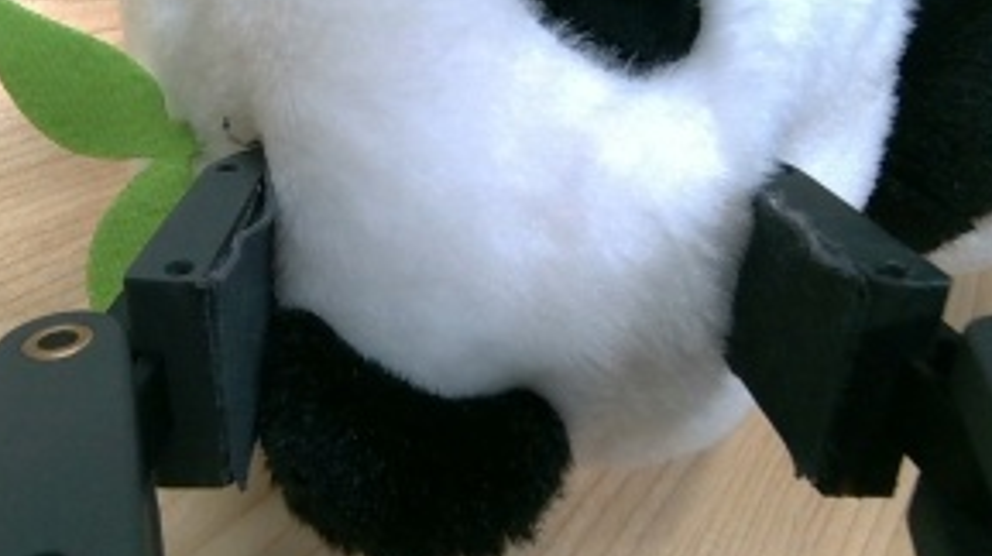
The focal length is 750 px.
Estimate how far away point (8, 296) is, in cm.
12.9
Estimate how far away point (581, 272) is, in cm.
7.4
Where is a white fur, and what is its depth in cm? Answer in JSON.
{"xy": [516, 183], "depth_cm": 7.2}
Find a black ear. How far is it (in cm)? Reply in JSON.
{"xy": [420, 475], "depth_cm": 7.2}
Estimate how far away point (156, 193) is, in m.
0.109
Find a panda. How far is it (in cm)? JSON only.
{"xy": [544, 1], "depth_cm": 7.3}
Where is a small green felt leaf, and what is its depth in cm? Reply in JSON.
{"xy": [84, 90], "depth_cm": 10.6}
